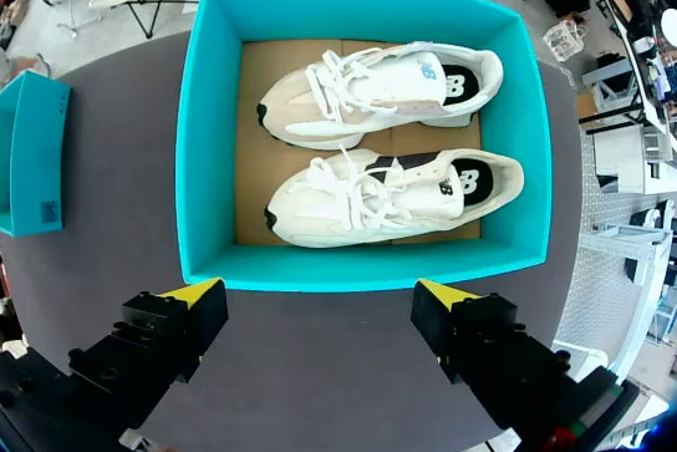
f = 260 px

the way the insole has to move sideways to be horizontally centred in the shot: left.
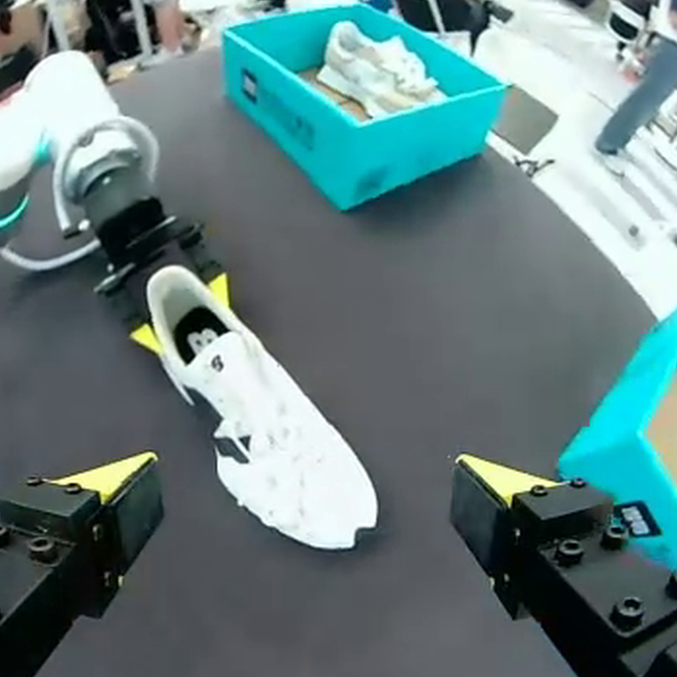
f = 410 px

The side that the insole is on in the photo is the left.
